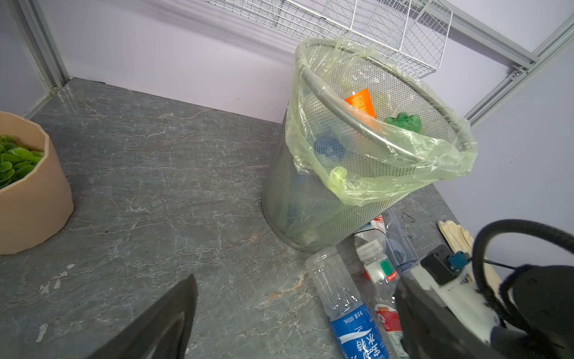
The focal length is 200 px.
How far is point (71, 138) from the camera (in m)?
0.381
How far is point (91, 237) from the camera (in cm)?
30.2
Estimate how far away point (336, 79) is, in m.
0.376
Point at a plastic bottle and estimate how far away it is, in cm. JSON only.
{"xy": [353, 325], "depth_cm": 29.9}
